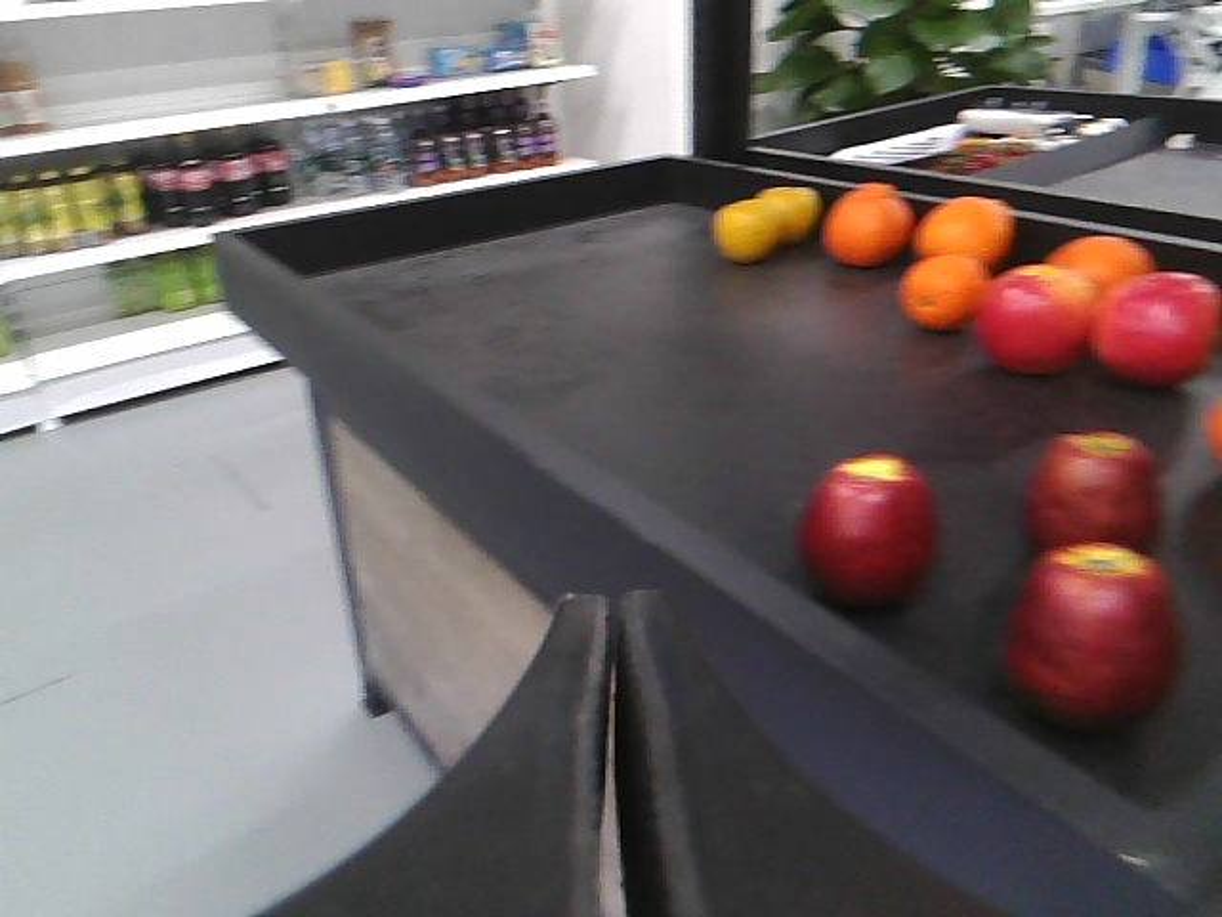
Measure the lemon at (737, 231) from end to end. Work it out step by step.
Actual span ≈ 8.3 cm
Edges: (713, 231), (779, 231)
Apparent span = 779 - 713 = 66 px
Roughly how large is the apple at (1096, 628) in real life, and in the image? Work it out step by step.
Actual span ≈ 8.6 cm
Edges: (1078, 726), (1113, 544)
Apparent span = sqrt((1113 - 1078)^2 + (726 - 544)^2) = 185 px
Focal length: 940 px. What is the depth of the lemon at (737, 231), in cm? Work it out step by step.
Distance from the camera = focal length * actual span / apparent span = 940 * 8.3 / 66 = 118.2 cm
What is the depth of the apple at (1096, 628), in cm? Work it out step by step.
Distance from the camera = focal length * actual span / apparent span = 940 * 8.6 / 185 = 43.7 cm
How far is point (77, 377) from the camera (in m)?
2.589
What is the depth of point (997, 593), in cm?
55.1
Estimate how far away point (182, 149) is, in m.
2.821
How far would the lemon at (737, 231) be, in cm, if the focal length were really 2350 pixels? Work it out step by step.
Distance from the camera = focal length * actual span / apparent span = 2350 * 8.3 / 66 = 295.5 cm
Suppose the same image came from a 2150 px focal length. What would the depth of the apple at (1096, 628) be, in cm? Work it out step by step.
Distance from the camera = focal length * actual span / apparent span = 2150 * 8.6 / 185 = 99.9 cm
